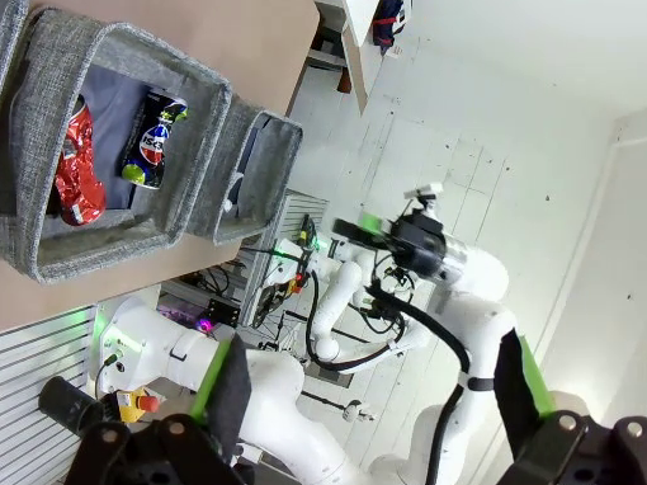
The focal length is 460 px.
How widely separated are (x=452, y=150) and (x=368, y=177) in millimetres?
712

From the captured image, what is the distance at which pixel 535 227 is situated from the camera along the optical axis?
3.468m

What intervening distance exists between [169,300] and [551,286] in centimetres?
291.9

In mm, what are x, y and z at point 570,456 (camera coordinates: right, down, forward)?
(53, 48, 84)

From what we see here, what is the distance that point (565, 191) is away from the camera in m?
3.390

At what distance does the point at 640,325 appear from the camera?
217.1cm

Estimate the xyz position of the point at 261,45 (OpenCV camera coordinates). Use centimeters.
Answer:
(-11.1, -34.5, 75.6)

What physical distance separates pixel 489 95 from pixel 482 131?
0.303m

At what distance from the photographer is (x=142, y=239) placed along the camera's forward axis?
0.523 meters

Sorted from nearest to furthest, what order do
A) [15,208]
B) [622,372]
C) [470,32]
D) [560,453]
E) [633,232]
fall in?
[560,453] → [15,208] → [622,372] → [633,232] → [470,32]

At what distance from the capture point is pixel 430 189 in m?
0.749

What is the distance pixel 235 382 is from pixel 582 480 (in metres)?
0.099

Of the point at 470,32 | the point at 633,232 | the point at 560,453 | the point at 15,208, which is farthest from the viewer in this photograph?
the point at 470,32

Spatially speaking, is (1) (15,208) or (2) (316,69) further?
(2) (316,69)

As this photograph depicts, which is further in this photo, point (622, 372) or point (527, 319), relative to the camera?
point (527, 319)

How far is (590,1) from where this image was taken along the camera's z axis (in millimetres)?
1799

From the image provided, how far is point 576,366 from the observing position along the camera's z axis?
2.845 m

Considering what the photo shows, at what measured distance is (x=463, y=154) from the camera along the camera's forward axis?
3.528 meters

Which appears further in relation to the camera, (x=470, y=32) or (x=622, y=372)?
(x=470, y=32)

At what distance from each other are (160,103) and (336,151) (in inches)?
129.16

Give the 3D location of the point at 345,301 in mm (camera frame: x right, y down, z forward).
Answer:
(96, 258, 2002)

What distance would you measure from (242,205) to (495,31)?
258.3 centimetres

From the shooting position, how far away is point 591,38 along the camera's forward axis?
7.143 feet
